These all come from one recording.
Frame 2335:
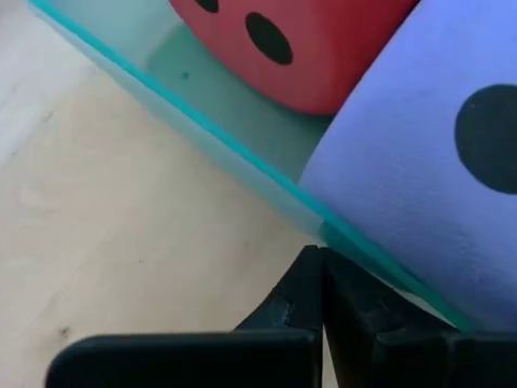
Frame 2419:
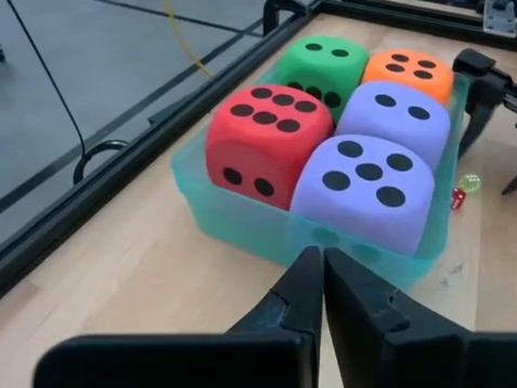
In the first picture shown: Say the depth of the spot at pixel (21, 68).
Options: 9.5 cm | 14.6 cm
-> 14.6 cm
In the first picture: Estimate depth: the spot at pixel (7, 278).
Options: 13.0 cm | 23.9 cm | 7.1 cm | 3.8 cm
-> 13.0 cm
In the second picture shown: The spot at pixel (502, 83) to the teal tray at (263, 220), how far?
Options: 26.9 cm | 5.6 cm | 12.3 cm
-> 26.9 cm
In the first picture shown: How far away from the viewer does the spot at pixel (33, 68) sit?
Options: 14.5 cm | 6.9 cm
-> 14.5 cm
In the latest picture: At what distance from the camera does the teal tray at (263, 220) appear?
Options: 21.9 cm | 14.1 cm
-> 21.9 cm
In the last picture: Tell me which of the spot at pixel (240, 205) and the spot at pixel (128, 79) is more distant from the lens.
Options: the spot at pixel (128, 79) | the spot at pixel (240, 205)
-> the spot at pixel (128, 79)
